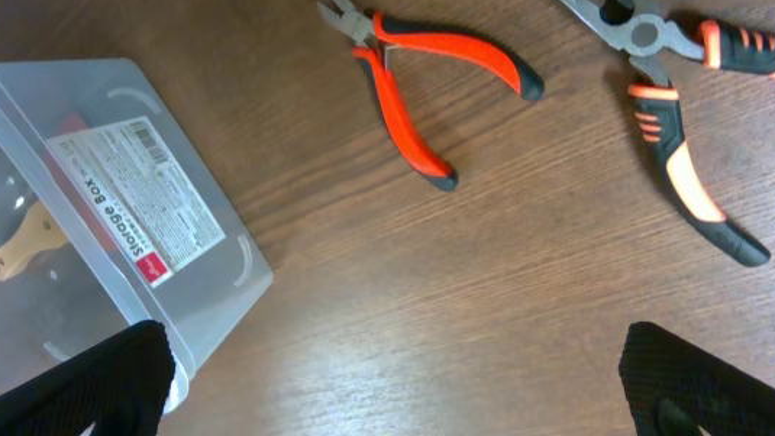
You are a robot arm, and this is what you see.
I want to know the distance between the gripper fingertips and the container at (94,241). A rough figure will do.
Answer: 17 centimetres.
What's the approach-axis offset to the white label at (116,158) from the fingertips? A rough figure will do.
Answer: 14 centimetres.
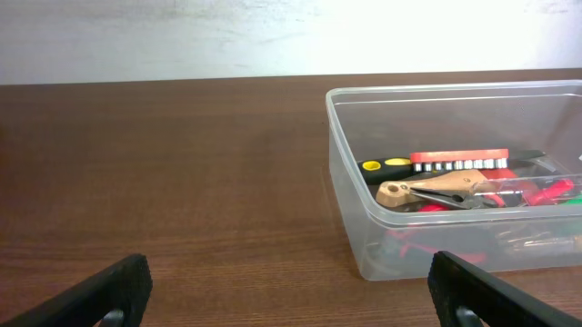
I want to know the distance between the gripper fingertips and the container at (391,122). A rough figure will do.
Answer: 29 centimetres.
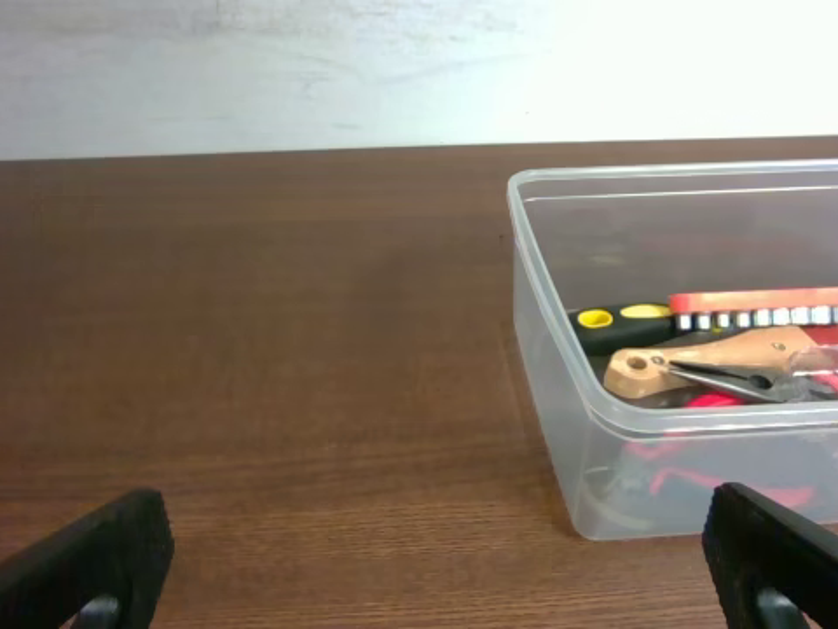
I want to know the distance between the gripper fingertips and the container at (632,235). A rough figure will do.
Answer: 29 centimetres.
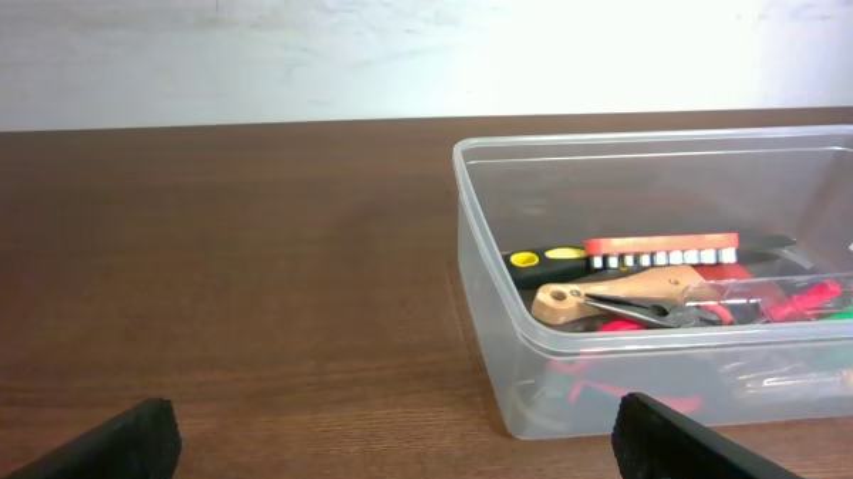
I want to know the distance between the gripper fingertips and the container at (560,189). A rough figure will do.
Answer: 29 centimetres.
